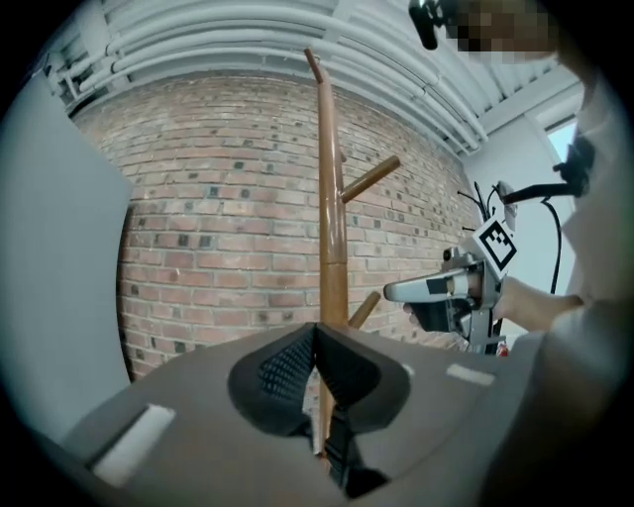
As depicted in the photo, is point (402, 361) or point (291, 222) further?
point (291, 222)

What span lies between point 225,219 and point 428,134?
1.88 meters

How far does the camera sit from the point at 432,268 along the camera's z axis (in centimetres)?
69.9

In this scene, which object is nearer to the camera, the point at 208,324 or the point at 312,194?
the point at 208,324

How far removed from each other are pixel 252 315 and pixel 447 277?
48.3cm

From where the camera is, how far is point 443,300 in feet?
0.48

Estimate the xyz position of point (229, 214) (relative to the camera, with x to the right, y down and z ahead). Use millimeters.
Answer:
(-285, -126, 444)

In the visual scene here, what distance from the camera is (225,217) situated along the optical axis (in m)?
0.44

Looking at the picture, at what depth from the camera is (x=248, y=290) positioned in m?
0.43

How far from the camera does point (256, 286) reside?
1.448 ft

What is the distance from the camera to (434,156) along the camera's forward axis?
95.1 cm

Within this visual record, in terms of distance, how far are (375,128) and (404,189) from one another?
0.46m

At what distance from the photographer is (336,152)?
0.19 meters

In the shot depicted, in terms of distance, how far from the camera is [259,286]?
444 mm

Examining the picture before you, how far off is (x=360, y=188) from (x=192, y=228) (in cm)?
51.0

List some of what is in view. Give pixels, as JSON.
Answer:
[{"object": "black strap", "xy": [339, 451]}]

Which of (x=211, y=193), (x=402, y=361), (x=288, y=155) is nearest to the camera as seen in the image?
(x=402, y=361)

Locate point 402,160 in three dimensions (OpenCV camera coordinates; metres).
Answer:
(0.540, -0.571, 0.763)
